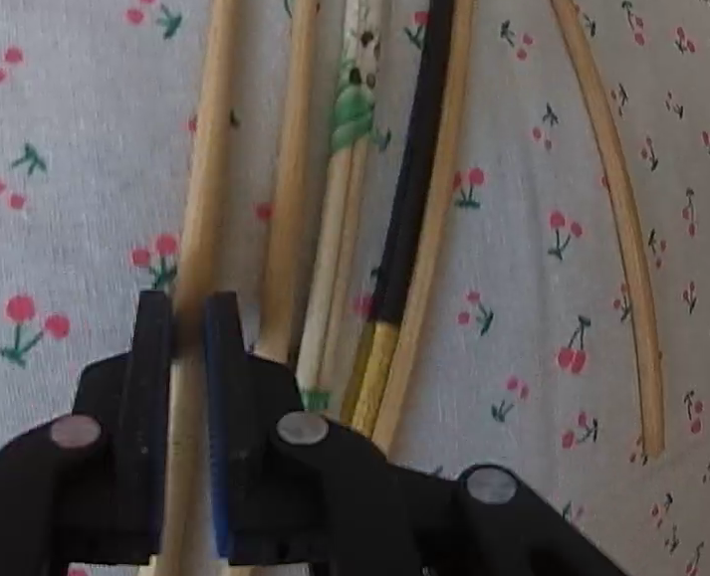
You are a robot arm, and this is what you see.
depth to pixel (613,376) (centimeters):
19.4
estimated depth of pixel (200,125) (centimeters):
12.9
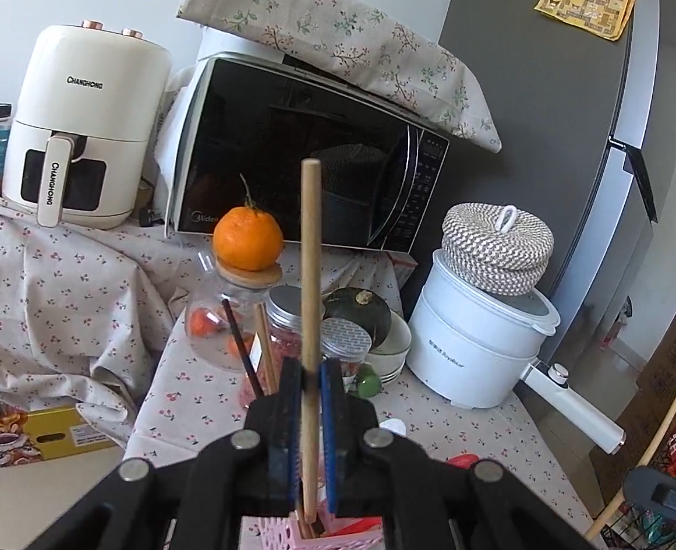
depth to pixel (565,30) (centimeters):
52.2
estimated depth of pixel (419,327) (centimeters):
53.0
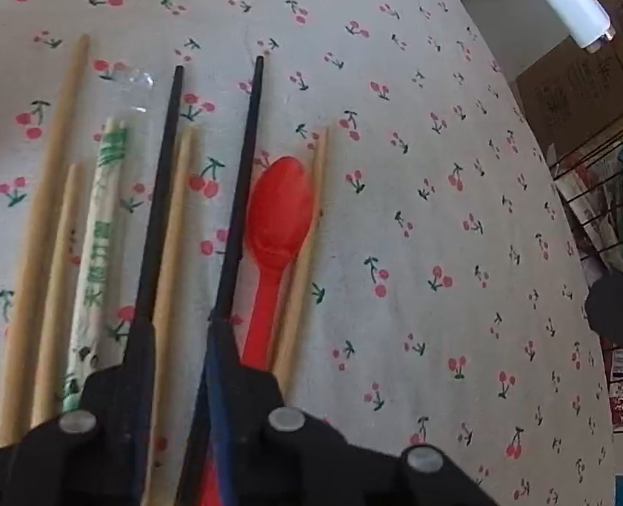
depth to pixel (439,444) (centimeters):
19.7
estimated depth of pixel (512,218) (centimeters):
27.3
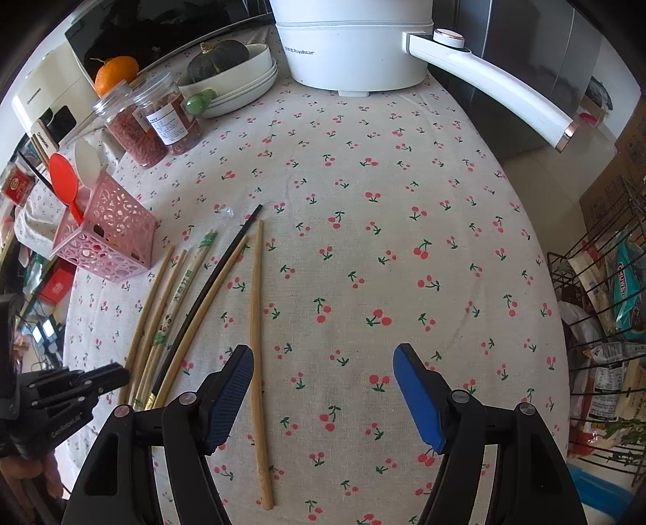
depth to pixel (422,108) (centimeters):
24.7
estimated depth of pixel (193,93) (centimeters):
22.2
